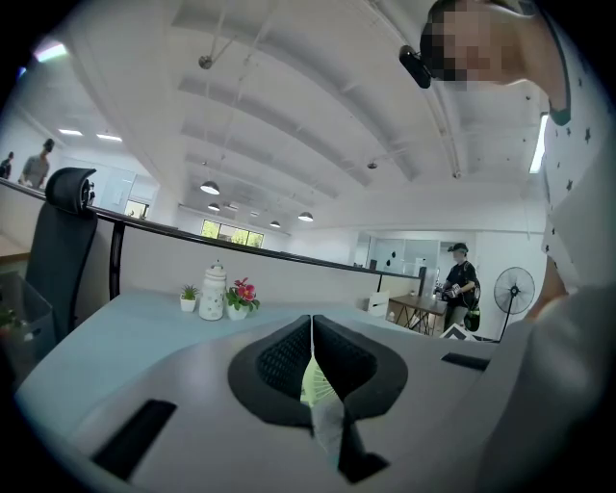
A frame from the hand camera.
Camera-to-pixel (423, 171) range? Estimated at 2.91 m.
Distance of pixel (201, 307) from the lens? It's 0.38 m away.
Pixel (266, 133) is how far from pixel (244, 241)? Estimated: 3.75 m.
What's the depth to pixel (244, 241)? Somewhere near 5.26 m.
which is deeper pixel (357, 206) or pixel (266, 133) Pixel (357, 206) is the more distant one.
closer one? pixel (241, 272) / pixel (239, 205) Pixel (241, 272) is nearer the lens.
